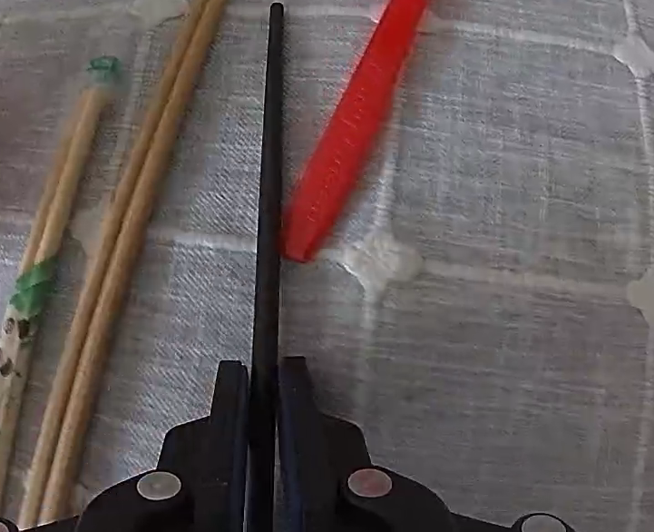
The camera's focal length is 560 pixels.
(1) Kindly provide the distance between the spot at pixel (537, 458) and the spoon at (408, 23).
Solution: 11.5 centimeters.
(2) At what distance from the camera does the spoon at (408, 23) appear?
Solution: 14.0 centimeters.
(3) So how far away from us is the spot at pixel (115, 195) in this picture?
Solution: 13.6 centimeters.
(4) Guess how far the spot at pixel (537, 458) is from the lens.
Solution: 11.7 centimeters.
(5) When you look at this photo, can you tell me which of the two, the spot at pixel (590, 493) or the spot at pixel (561, 83), is positioned farther away from the camera that took it?
Solution: The spot at pixel (561, 83).
